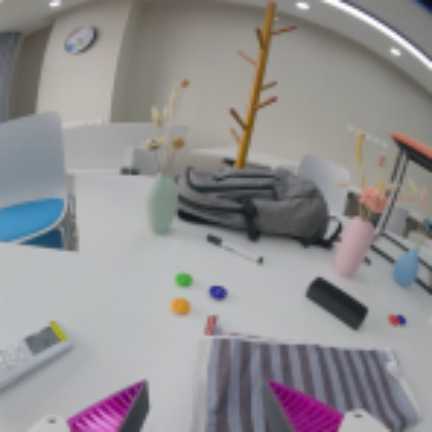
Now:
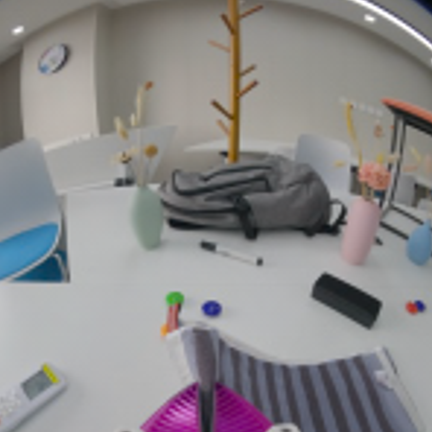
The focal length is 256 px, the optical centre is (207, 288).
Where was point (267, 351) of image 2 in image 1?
[265, 335]
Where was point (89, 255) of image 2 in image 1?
[98, 231]
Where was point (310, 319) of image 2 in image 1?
[304, 315]
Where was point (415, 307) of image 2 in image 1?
[397, 321]
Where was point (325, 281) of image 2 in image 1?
[319, 284]
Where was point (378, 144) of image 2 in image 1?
[380, 172]
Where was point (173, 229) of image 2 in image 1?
[182, 220]
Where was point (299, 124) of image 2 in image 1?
[304, 143]
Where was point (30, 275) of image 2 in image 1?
[32, 244]
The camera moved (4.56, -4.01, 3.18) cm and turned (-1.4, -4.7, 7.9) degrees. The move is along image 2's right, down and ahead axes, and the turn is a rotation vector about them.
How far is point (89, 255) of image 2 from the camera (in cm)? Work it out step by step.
Match in image 1: (98, 231)
Lens distortion: too large to triangulate
Estimated depth: about 55.1 cm
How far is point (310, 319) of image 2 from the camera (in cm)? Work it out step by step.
Match in image 1: (304, 315)
Lens distortion: too large to triangulate
Estimated depth: about 39.2 cm
